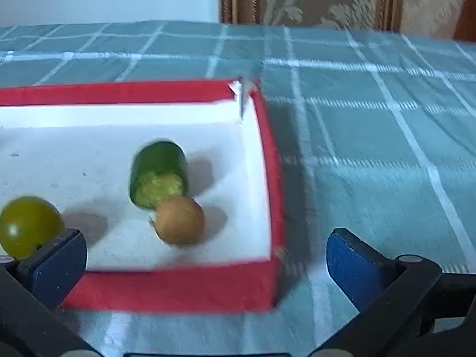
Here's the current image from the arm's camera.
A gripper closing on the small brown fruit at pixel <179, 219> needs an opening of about 2.7 cm.
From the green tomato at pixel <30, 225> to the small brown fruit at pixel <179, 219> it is 7.2 cm.
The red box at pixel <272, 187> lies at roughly 21.1 cm from the camera.
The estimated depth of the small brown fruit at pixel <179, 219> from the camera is 20.5 cm.
